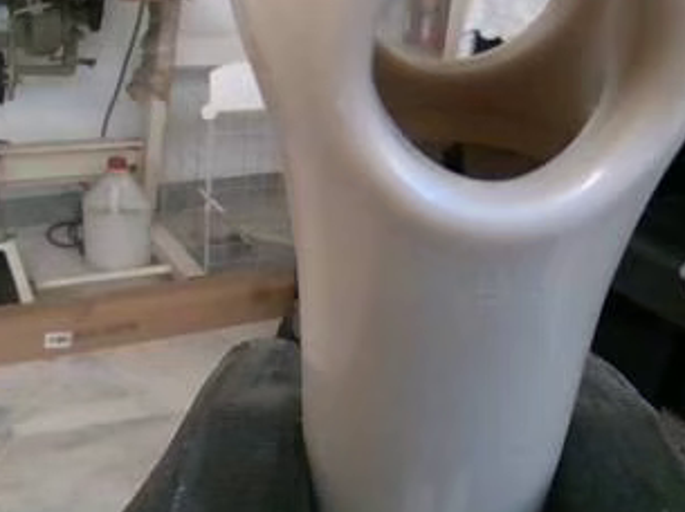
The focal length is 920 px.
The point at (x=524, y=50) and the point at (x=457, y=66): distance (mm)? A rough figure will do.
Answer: 5 mm
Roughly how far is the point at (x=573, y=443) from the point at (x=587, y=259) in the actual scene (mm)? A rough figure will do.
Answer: 23 mm
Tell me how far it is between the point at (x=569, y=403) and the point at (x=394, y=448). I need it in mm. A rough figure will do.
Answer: 14 mm
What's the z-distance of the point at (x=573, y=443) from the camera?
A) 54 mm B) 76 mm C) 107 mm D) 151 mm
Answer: B
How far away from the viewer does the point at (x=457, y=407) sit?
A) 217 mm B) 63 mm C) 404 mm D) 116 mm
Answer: B
